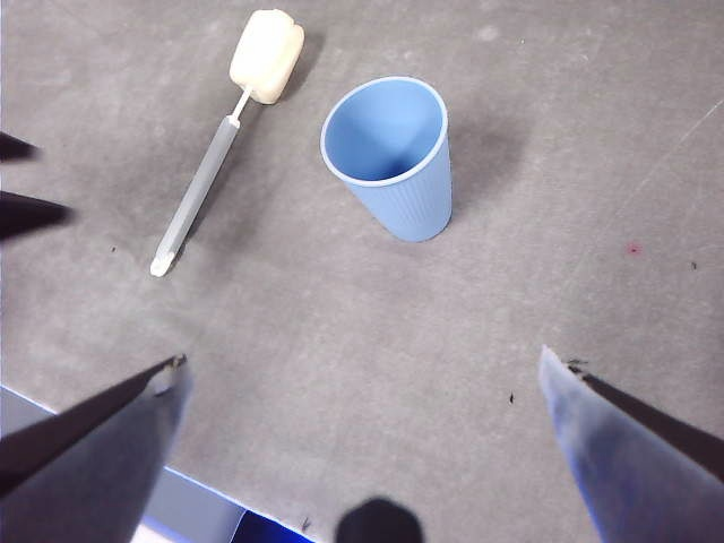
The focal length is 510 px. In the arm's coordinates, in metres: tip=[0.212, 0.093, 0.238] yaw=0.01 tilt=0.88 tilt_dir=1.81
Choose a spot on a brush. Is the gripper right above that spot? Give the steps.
Brush: pixel (221, 140)
Where the gripper would land: (460, 469)
Gap right in the picture ≈ -0.199 m
Gap up in the picture ≈ 0.289 m
Picture right, in the arm's axes = (cos(yaw), sin(yaw)) = (cos(0.01), sin(0.01)) = (1.000, 0.010)
Picture up, in the arm's axes = (-sin(yaw), cos(yaw)) = (-0.010, 1.000)
Move = gap right × picture right + gap up × picture up = -0.199 × (1.000, 0.010) + 0.289 × (-0.010, 1.000) = (-0.202, 0.287) m
New position = tip + move = (0.212, 0.093) + (-0.202, 0.287) = (0.010, 0.380) m
Length of the move = √((-0.202)² + 0.287²) = 0.351 m
Lined up (within 0.02 m)? 0.351 ≥ 0.02, so no
